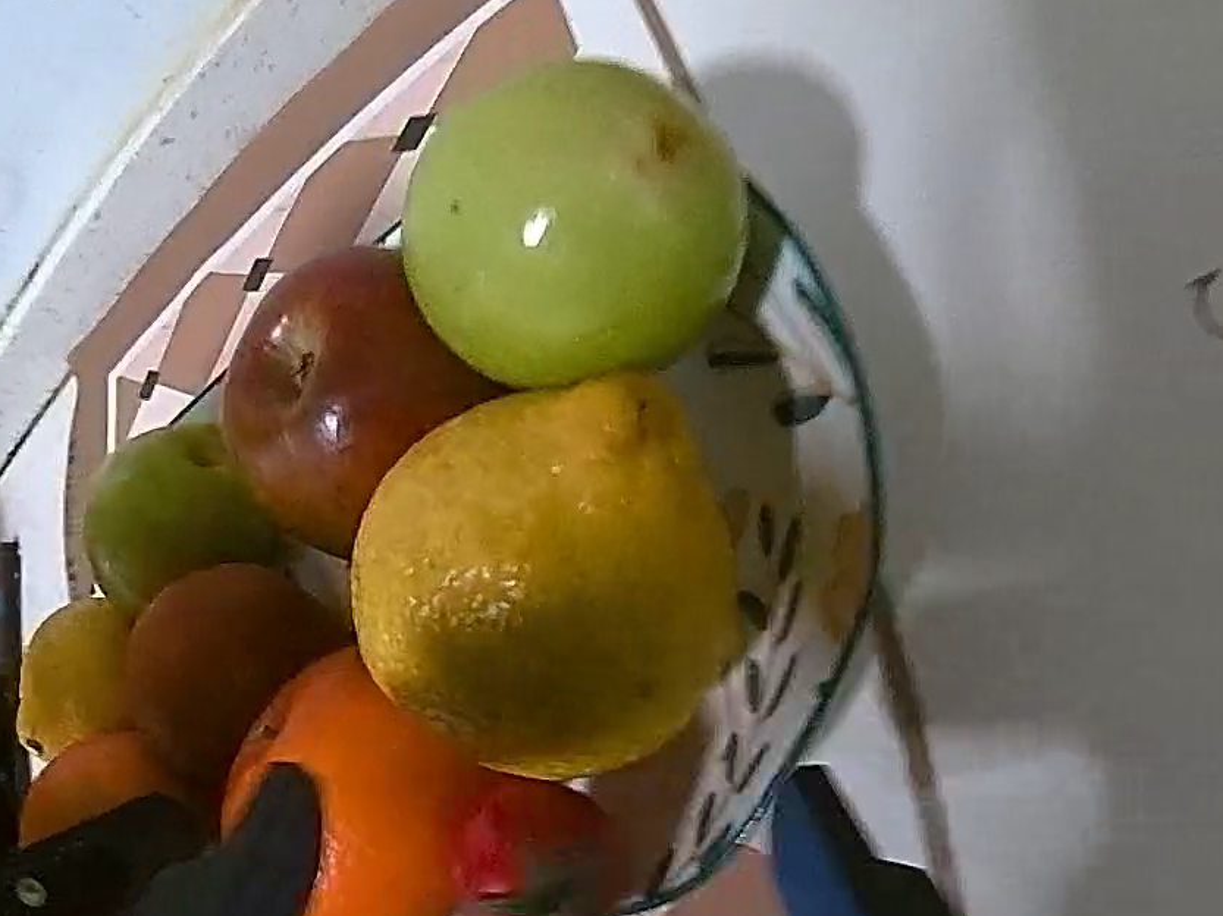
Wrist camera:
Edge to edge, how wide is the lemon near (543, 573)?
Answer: Around 5.7 centimeters
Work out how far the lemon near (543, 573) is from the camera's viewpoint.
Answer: Around 11.7 centimeters
